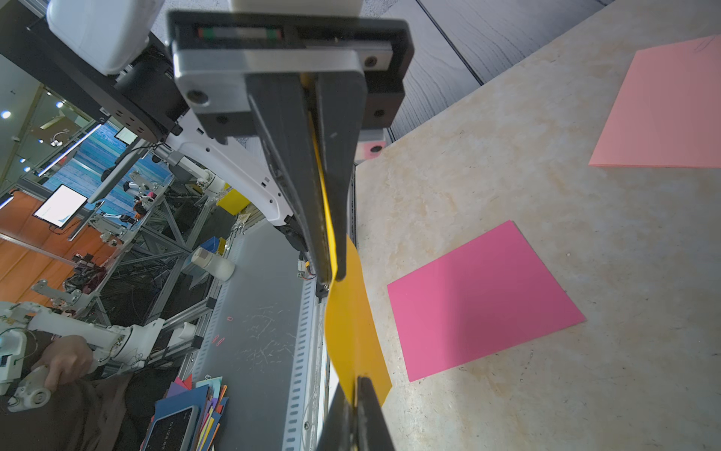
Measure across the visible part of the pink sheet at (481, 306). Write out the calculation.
Actual size ≈ 14.1 cm
Edge pixels: (459, 247), (498, 351)
Size in pixels = √((498 − 459)² + (351 − 247)²) = 111 px
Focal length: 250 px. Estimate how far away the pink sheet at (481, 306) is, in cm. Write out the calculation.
Distance from the camera = focal length × actual size ÷ size in pixels = 250 × 14.1 ÷ 111 = 31.8 cm
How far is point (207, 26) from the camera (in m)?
0.094
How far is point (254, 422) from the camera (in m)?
0.451
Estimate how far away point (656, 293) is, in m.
0.243
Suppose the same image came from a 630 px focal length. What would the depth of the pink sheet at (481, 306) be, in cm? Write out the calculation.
Distance from the camera = focal length × actual size ÷ size in pixels = 630 × 14.1 ÷ 111 = 80.0 cm
